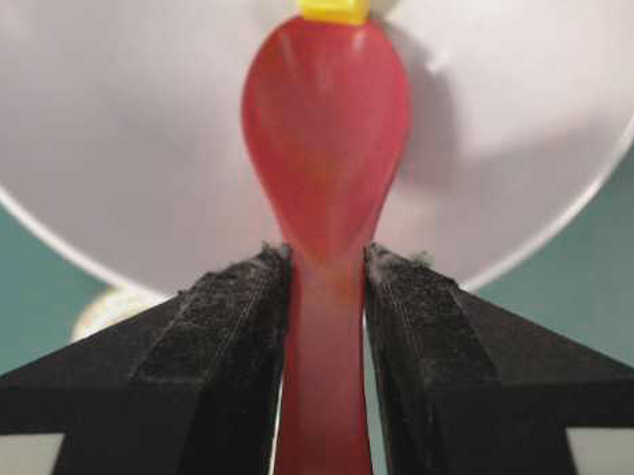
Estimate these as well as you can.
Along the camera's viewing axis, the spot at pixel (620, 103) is 16 cm out.
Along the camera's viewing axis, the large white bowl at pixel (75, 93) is 20 cm out.
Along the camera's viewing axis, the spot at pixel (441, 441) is 8 cm out.
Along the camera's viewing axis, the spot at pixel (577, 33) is 17 cm out.
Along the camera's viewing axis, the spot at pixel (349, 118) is 19 cm out.
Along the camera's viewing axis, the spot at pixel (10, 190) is 19 cm out.
